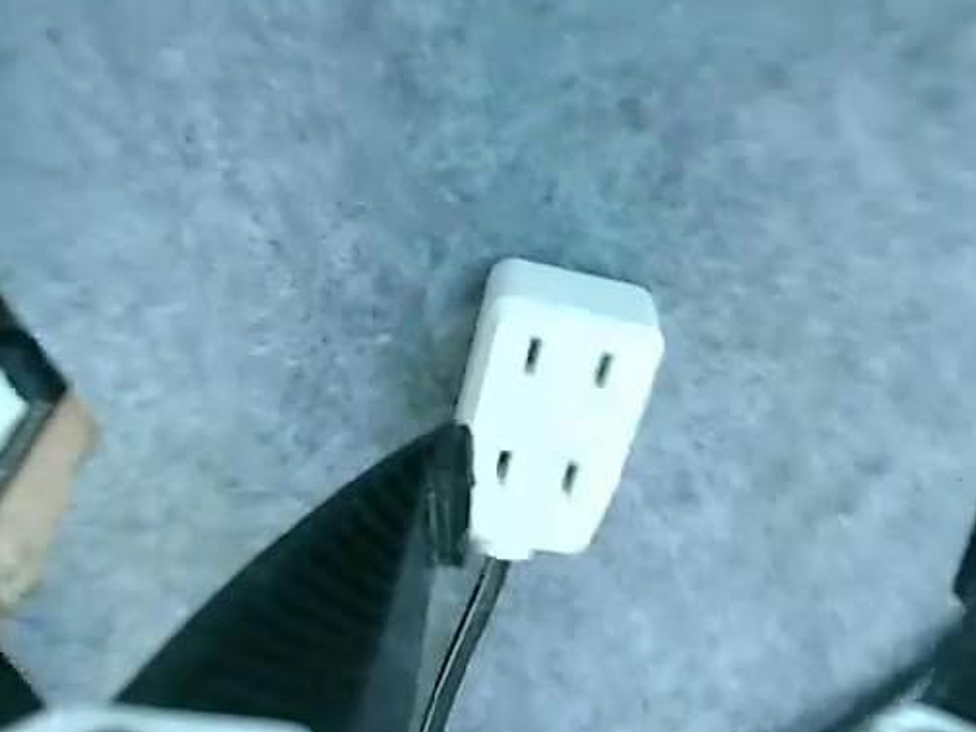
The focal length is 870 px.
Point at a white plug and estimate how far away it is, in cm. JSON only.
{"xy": [569, 344], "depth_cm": 14.1}
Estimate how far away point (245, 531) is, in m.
0.176
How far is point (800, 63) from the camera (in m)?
0.142
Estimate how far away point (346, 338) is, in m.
0.160
